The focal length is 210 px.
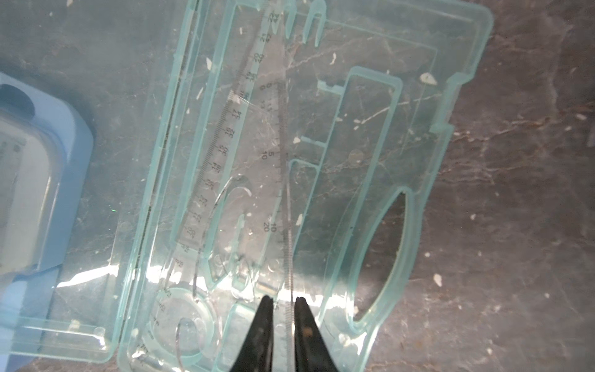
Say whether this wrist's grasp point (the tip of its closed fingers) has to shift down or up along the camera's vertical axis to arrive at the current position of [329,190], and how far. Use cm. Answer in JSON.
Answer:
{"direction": "up", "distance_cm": 4.9}

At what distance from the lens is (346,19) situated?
116 millimetres

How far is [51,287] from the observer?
5.97 inches

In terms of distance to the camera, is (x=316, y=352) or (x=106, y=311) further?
(x=106, y=311)

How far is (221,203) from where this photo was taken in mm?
133

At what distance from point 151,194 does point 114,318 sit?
91mm

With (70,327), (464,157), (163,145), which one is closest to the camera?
(464,157)

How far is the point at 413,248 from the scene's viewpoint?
12.0cm

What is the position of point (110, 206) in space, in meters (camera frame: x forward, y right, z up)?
(0.145, -0.122, -0.013)

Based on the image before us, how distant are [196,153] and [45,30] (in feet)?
0.440

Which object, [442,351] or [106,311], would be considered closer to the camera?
[442,351]

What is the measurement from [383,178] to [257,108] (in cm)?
8.3

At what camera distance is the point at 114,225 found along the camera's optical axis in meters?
0.146

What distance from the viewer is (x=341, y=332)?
0.421ft

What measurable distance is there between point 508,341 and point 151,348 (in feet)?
0.735

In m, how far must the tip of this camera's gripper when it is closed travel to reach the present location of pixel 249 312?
0.054

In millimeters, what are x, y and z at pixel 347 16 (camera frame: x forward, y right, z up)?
(116, 34, 88)

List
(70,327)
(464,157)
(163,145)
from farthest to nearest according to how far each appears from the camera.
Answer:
(70,327) > (163,145) > (464,157)

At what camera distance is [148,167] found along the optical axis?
0.456 ft

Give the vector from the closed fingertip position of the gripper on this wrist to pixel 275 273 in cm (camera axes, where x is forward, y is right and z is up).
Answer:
(3.6, -0.8, -0.1)

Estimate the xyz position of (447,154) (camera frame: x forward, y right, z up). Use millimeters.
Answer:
(114, 88, 16)

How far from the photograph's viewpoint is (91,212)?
0.485 ft

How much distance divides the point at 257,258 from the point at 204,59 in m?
0.120

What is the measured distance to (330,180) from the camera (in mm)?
123

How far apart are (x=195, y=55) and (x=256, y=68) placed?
4.0cm

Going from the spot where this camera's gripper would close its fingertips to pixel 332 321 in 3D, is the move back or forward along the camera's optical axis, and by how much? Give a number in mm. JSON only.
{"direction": "forward", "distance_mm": 33}

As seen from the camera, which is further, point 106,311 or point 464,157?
point 106,311
